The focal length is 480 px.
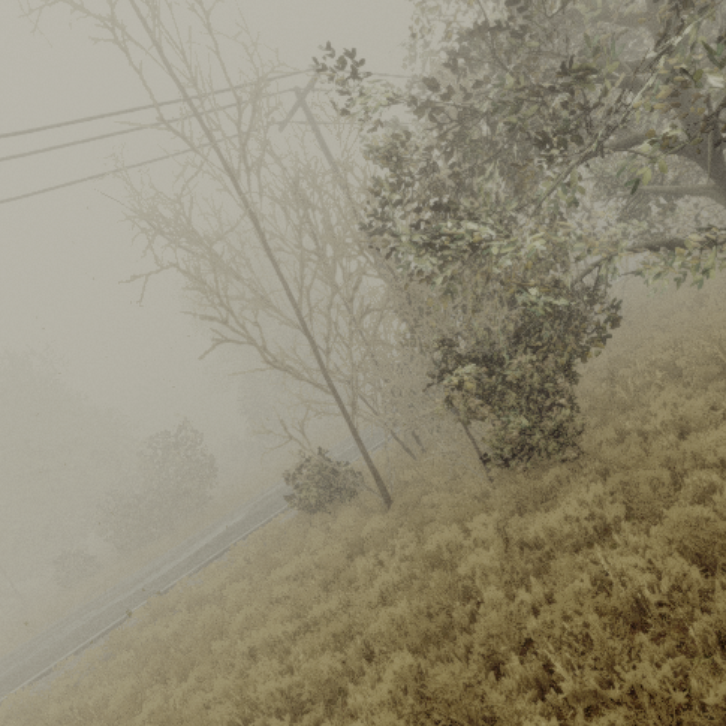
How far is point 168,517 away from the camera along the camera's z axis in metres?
27.3

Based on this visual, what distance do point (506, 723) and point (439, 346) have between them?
567cm

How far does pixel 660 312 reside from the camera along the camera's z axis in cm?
1555

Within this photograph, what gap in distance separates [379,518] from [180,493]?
62.6 ft

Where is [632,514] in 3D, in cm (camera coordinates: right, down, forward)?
(394, 221, 653)

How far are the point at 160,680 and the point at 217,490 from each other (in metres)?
27.7

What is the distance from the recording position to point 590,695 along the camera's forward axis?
13.6 feet

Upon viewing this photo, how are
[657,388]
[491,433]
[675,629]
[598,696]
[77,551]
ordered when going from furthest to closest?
[77,551], [657,388], [491,433], [675,629], [598,696]

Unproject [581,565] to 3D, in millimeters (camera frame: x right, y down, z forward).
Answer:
(2588, 2389, 5310)

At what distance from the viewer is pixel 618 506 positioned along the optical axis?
6.33 m

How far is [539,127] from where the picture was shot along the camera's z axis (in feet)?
28.6

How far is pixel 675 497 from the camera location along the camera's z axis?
5842mm

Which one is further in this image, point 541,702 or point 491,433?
point 491,433

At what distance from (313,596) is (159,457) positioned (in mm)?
22712

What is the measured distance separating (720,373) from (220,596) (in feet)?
41.7

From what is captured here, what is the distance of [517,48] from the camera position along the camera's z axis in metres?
7.34

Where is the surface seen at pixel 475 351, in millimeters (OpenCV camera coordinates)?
(2385, -225, 9836)

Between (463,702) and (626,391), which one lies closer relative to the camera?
(463,702)

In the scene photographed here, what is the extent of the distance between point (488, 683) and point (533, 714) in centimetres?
47

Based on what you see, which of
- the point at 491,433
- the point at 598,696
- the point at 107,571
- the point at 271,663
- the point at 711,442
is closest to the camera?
the point at 598,696

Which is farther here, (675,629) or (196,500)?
(196,500)
